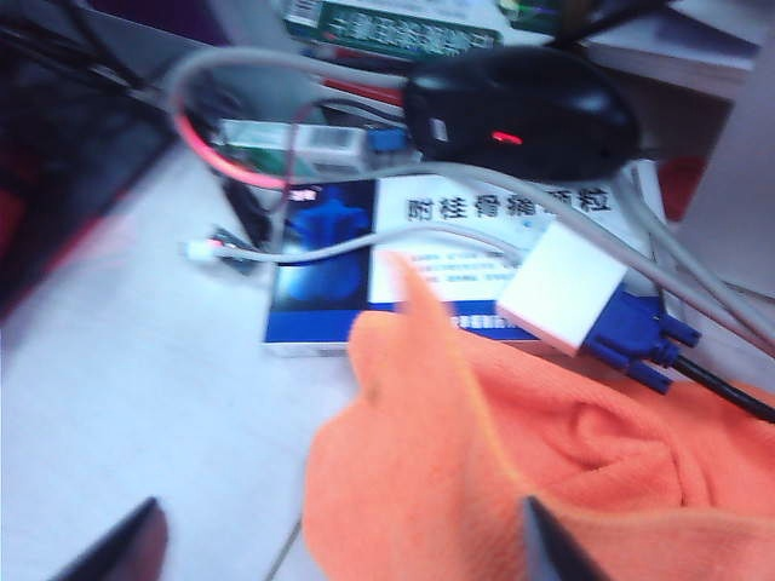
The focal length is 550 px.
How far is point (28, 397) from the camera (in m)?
0.31
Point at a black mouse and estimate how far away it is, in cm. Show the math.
Pixel: (523, 111)
Edges: (405, 113), (633, 113)
Size in pixels = 633 - 405 = 228 px
True size: about 10.5 cm
Distance = focal length * true size / size in pixels = 550 * 10.5 / 228 = 25.3 cm
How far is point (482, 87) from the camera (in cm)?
25.0
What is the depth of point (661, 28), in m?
0.24
